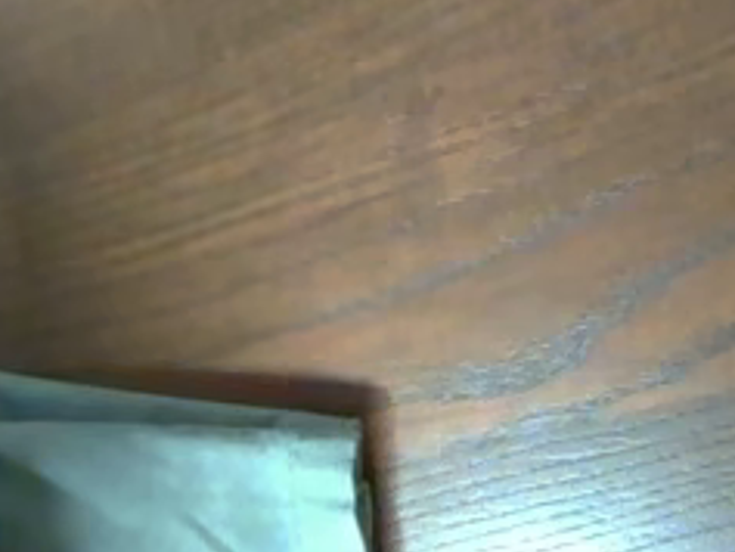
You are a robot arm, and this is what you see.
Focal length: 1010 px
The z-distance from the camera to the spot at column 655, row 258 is 27 centimeters.
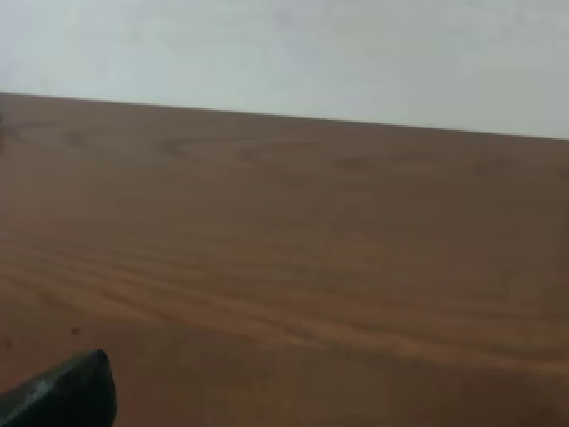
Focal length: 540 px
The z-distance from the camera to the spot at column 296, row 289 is 38 centimeters.
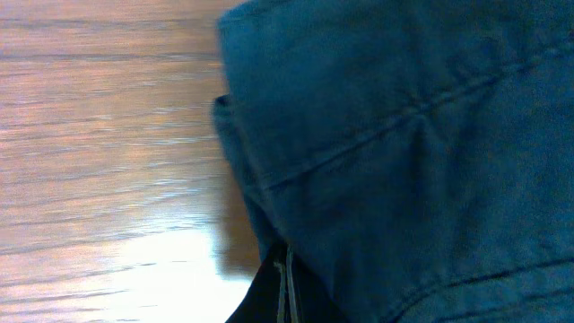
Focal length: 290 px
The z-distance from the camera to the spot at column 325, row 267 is 11 centimeters.
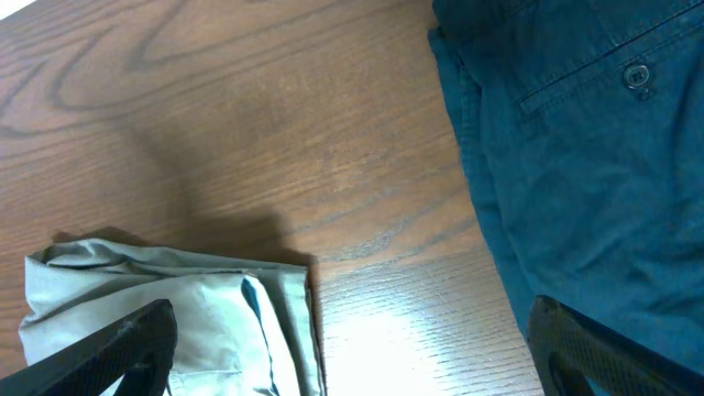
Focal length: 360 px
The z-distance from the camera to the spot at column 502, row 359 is 27 centimeters.
